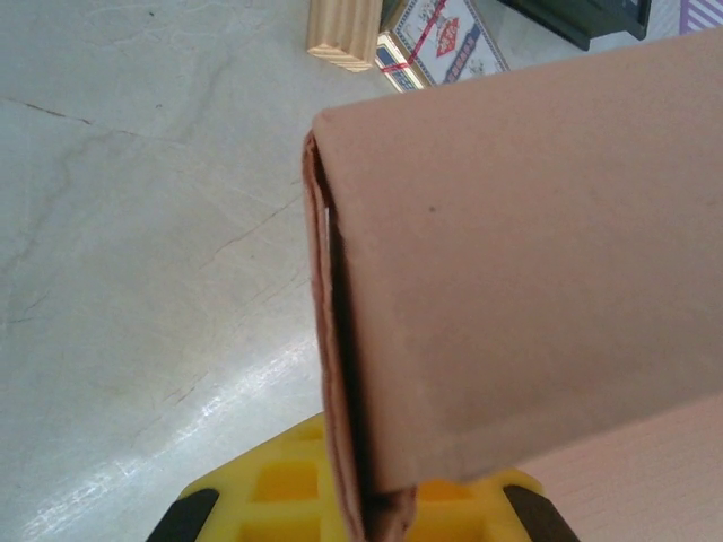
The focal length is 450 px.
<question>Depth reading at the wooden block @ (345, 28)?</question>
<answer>18.8 centimetres.</answer>
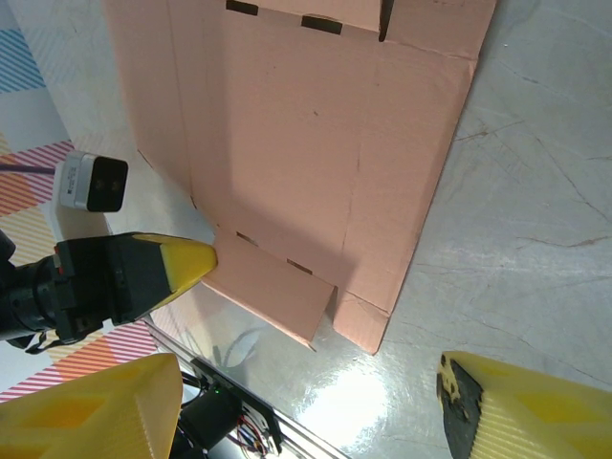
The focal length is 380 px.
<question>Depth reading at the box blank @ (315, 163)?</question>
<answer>21.0 centimetres.</answer>
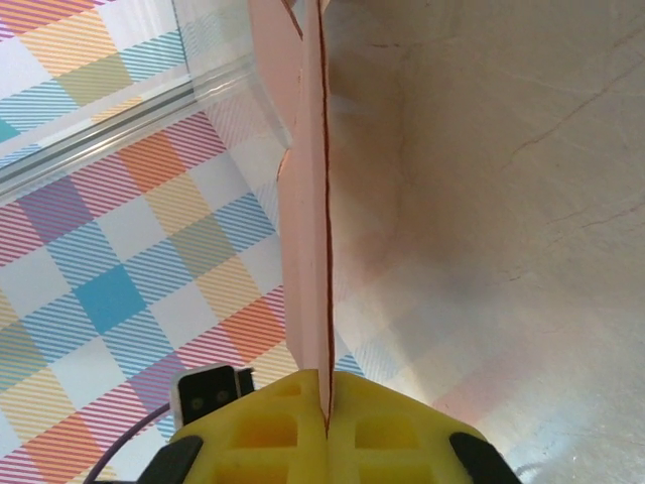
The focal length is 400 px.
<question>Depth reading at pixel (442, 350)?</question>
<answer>29.3 centimetres.</answer>
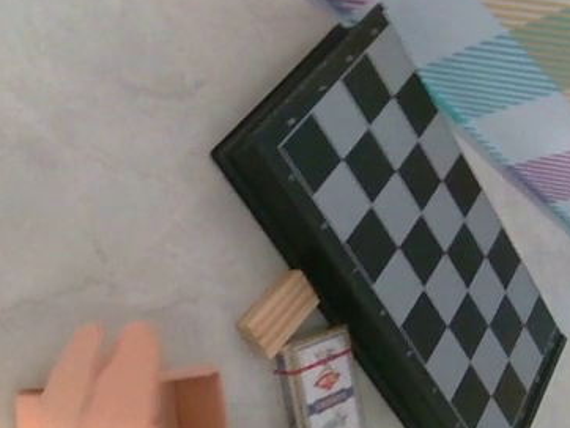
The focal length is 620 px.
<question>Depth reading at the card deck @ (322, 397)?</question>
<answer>42.0 centimetres.</answer>
